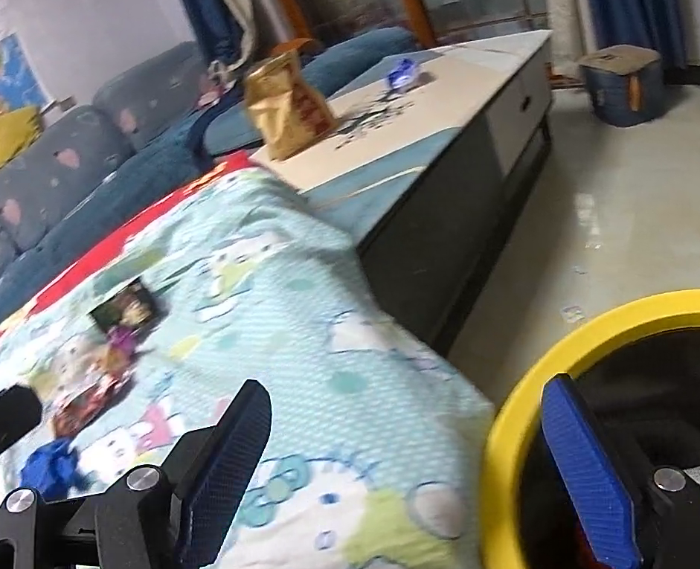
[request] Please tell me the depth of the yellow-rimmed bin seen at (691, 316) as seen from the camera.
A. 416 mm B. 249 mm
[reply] B.
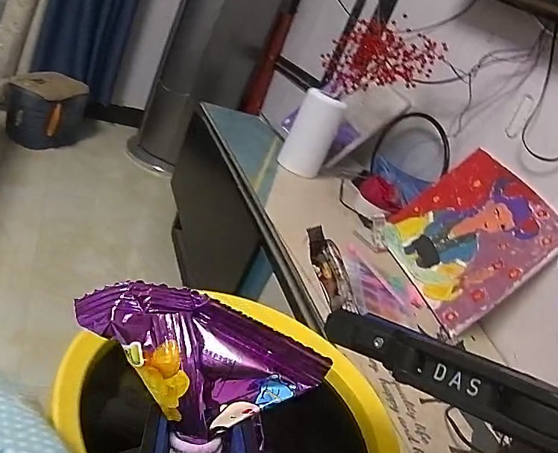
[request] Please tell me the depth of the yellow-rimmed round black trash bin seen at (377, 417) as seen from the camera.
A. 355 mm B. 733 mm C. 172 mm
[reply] A.
